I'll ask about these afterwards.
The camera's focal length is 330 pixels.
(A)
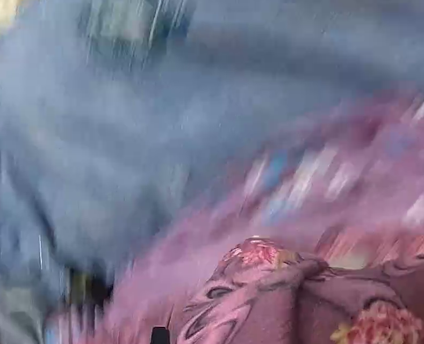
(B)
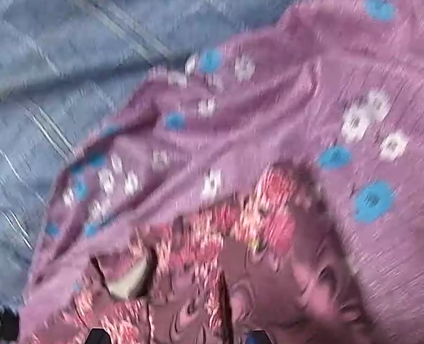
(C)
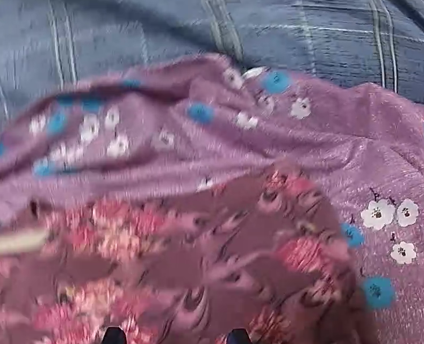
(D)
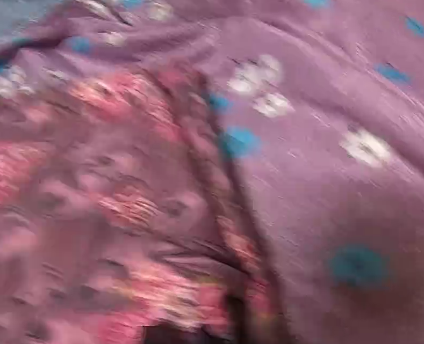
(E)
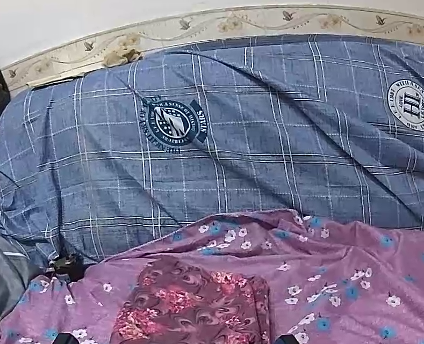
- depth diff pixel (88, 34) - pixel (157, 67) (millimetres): 194
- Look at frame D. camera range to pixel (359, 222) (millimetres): 145
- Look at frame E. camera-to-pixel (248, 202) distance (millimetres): 687
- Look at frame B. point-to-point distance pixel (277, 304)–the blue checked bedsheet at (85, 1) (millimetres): 320
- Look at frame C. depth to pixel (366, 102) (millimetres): 275
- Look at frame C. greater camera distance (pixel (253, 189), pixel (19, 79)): pixel (19, 79)
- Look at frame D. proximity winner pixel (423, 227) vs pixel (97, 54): pixel (423, 227)
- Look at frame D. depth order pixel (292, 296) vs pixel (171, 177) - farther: pixel (171, 177)
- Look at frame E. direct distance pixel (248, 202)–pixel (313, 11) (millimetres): 645
